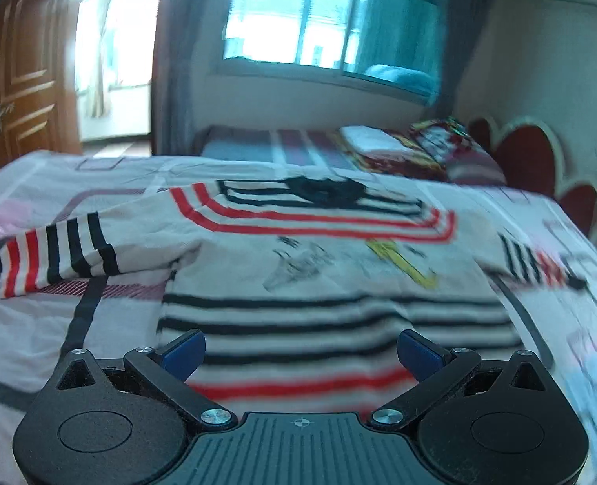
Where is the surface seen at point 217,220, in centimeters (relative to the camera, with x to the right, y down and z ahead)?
(-11.2, -3.2, 39.6)

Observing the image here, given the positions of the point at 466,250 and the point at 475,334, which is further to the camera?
the point at 466,250

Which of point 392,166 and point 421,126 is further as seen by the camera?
point 421,126

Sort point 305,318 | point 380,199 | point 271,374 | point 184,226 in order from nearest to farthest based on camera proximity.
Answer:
point 271,374 → point 305,318 → point 184,226 → point 380,199

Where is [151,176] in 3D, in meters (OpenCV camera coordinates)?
(-0.271, -0.126, 0.485)

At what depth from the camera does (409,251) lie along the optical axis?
0.413m

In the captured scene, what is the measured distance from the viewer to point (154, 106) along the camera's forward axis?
1.600 metres

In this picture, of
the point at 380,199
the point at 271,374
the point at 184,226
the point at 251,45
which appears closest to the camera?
the point at 271,374

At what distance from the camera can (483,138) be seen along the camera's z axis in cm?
184.5

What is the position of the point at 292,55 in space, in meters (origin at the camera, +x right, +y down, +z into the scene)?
(-0.052, -1.349, 1.790)

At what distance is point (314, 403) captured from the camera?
0.691 feet

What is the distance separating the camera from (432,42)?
5.793 ft

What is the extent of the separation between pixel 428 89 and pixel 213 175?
7.542ft

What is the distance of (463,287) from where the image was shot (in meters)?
0.358

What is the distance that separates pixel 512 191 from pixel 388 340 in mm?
834

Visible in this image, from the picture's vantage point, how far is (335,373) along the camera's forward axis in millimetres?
236

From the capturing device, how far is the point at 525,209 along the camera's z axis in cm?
68.3

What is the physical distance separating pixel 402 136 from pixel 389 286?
1.697 metres

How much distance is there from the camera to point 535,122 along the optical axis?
1330mm

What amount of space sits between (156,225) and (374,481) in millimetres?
391

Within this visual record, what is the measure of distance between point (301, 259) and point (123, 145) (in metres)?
3.251

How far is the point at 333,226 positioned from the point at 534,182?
179.1 cm

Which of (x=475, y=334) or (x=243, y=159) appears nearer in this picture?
(x=475, y=334)
